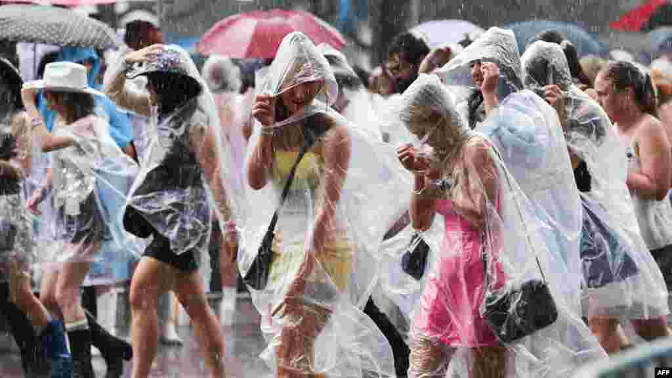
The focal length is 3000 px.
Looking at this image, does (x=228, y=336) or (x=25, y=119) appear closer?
(x=25, y=119)

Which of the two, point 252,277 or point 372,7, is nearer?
point 252,277

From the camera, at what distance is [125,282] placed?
21.3 metres

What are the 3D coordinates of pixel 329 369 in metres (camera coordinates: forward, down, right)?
(12.05, 0.73, -0.03)

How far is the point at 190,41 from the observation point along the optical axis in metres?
33.3

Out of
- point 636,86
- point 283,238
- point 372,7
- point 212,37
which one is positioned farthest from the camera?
point 372,7

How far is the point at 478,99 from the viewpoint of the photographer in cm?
1358

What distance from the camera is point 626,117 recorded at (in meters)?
15.3

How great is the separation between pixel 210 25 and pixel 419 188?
74.4ft

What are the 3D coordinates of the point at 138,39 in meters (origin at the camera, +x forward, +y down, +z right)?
(18.50, -0.92, -1.21)

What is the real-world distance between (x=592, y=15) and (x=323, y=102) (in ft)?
81.8

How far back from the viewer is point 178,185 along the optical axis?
1454 cm

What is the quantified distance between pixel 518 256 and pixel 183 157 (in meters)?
3.58

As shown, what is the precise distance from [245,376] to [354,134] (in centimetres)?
520

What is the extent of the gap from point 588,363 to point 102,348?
5.33 meters

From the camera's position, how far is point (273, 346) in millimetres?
12180

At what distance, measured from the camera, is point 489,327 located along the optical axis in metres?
11.1

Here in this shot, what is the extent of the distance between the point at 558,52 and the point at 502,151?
57.2 inches

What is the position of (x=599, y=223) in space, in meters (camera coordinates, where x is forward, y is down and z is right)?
(14.05, 0.16, 1.23)

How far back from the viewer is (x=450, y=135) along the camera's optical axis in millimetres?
11320

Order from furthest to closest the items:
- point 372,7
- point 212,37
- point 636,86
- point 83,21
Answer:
point 372,7 > point 212,37 > point 83,21 > point 636,86

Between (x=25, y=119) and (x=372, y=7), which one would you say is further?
(x=372, y=7)

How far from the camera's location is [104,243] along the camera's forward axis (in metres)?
16.4
